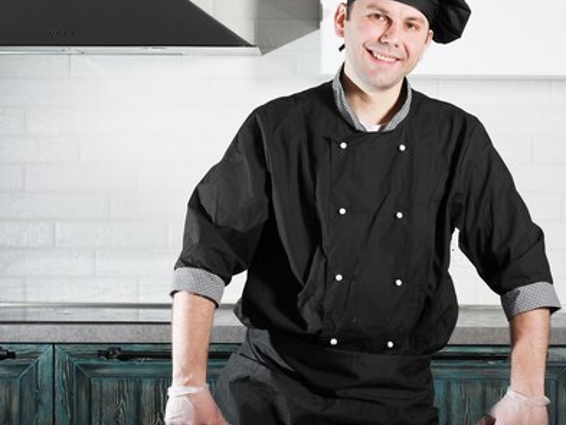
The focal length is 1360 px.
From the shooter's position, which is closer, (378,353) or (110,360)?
(378,353)

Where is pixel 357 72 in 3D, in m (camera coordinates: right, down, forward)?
(0.16, -0.30, 2.89)

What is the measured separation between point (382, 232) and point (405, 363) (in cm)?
28

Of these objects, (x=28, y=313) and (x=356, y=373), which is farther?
(x=28, y=313)

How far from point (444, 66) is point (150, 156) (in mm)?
1081

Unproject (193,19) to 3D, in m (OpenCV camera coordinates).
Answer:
(-0.27, -0.59, 4.14)

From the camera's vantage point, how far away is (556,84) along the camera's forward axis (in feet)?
15.2

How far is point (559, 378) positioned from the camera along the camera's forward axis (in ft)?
13.3

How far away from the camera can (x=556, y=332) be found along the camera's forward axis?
4.03 m

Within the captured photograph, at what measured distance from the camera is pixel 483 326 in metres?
4.08

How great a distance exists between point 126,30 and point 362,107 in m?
1.35

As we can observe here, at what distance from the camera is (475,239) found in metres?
2.90

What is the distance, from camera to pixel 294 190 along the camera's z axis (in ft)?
9.59

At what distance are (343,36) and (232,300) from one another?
1.84 meters

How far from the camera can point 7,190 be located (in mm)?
4707

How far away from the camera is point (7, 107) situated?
4692 millimetres

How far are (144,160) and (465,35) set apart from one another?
1.20 m

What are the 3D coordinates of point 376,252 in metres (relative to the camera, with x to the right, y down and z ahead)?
(0.20, 0.09, 2.88)

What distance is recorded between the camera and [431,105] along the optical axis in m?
3.00

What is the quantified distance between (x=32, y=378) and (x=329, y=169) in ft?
5.16

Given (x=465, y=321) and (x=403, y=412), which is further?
(x=465, y=321)
